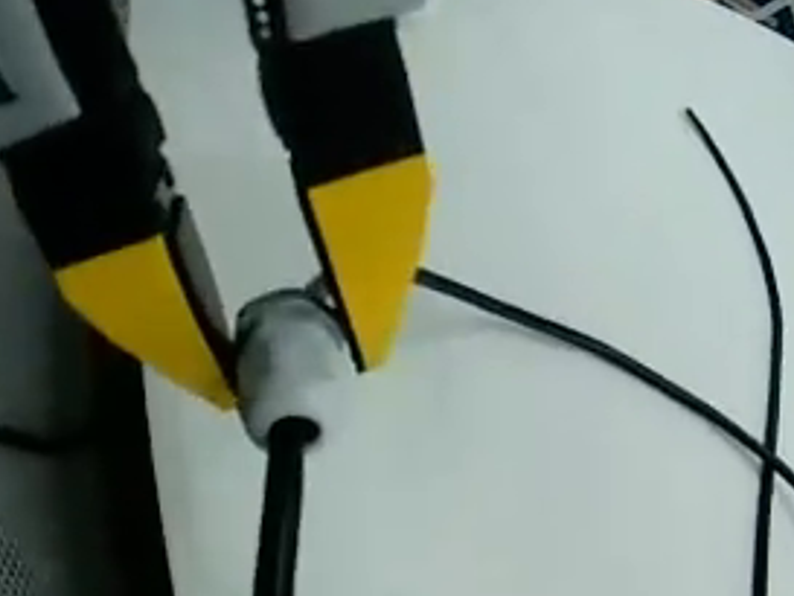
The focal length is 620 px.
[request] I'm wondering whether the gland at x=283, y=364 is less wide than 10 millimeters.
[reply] Nope.
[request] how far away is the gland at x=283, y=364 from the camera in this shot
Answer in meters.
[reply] 0.107
